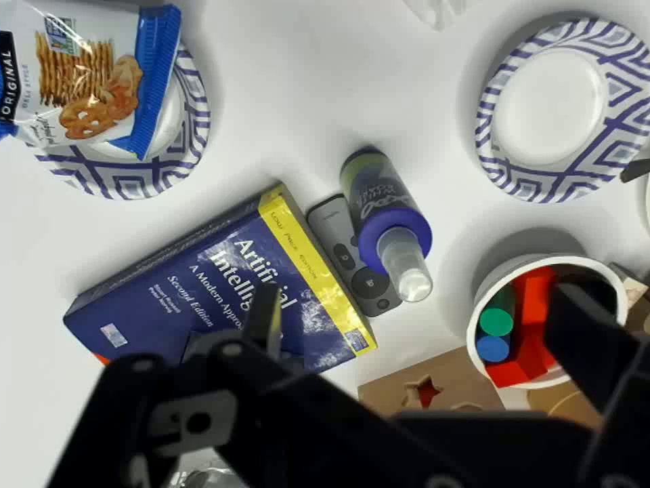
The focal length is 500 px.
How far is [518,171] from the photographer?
45.1cm

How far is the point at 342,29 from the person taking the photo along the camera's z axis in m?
0.397

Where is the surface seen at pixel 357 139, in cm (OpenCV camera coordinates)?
(2.9, -9.2, 44.0)

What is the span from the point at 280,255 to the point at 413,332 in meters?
0.195

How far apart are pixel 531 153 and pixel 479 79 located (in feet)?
0.289

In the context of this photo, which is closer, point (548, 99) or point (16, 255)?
point (548, 99)

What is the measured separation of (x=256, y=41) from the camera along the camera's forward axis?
396 mm

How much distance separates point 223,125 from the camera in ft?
1.394

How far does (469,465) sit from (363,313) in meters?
0.435

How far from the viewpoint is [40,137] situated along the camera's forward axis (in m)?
0.358

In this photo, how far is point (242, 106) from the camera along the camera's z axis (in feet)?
1.375

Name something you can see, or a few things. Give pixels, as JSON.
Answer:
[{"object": "remote", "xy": [349, 250]}]

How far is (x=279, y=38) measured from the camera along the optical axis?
0.396 metres

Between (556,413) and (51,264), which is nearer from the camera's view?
(51,264)

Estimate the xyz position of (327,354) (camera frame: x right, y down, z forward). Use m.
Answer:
(0.002, 0.109, 0.489)

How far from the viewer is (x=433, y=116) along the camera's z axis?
1.426 ft

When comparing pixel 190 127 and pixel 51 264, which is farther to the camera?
pixel 51 264

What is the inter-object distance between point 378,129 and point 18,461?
57.7 cm
